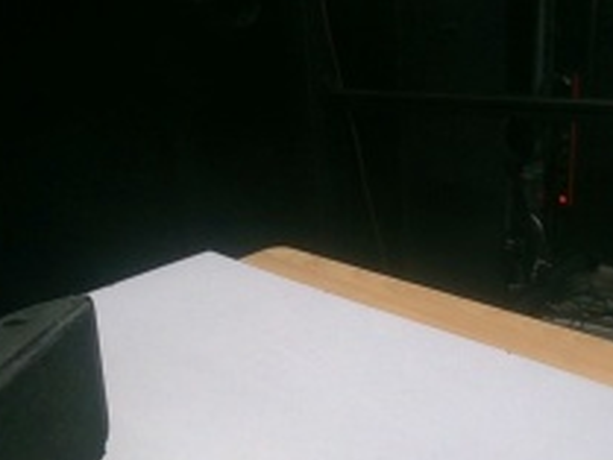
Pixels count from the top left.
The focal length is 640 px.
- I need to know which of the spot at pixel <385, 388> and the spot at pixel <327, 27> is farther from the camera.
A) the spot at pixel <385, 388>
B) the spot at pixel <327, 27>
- B
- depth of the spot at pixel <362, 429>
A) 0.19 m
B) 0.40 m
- B
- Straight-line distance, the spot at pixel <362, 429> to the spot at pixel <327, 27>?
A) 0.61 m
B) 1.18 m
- B
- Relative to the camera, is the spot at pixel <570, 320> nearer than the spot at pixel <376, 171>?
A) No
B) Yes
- A
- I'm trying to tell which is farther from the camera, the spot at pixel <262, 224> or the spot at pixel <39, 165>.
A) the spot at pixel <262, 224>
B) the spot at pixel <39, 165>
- A
